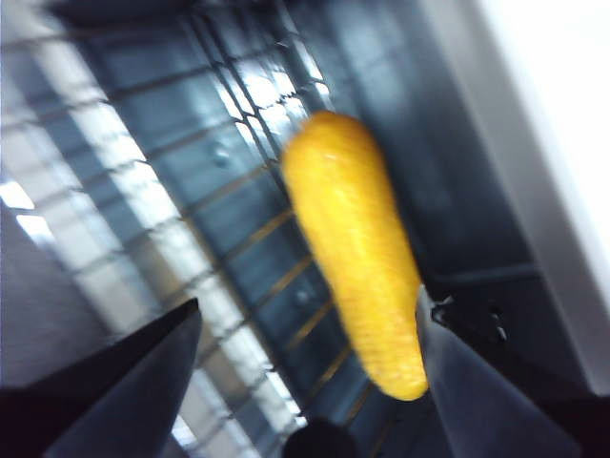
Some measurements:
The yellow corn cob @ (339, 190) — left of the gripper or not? no
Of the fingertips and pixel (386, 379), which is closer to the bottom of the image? pixel (386, 379)
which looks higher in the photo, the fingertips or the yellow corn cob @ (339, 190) the yellow corn cob @ (339, 190)
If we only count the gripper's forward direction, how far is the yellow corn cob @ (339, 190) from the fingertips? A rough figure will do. 2 in
